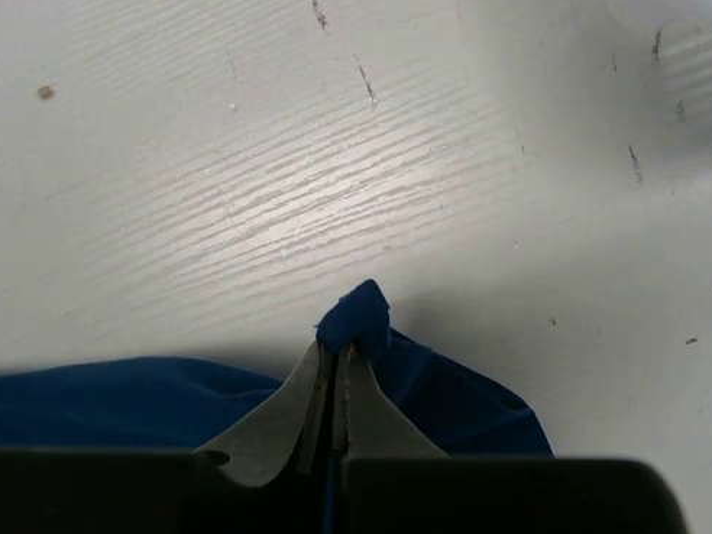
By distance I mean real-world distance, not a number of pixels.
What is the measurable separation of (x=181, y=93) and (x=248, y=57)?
0.096 feet

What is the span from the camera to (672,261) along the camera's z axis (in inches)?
8.21

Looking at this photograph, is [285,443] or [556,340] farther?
[556,340]

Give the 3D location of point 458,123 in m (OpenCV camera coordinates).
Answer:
(0.038, -0.053, 0.213)

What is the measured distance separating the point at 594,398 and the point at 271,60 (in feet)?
0.581

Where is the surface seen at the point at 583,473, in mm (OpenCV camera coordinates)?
(13, 12, 33)

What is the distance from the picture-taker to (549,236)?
212 millimetres

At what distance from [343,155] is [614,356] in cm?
12.7

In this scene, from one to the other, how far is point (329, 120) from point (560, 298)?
110 millimetres

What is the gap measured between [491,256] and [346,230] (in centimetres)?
5.6

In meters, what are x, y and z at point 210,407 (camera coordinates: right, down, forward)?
(-0.055, 0.054, 0.214)

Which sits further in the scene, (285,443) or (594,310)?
(594,310)

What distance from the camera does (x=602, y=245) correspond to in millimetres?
210

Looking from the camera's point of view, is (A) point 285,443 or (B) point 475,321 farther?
(B) point 475,321

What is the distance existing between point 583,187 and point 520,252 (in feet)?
0.110

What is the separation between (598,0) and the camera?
8.20 inches

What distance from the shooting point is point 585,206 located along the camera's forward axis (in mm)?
210

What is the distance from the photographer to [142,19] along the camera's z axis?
221 millimetres

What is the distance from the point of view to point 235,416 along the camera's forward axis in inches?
8.39

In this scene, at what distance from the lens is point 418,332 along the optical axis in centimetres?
21.6

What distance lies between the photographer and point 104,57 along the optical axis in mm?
222
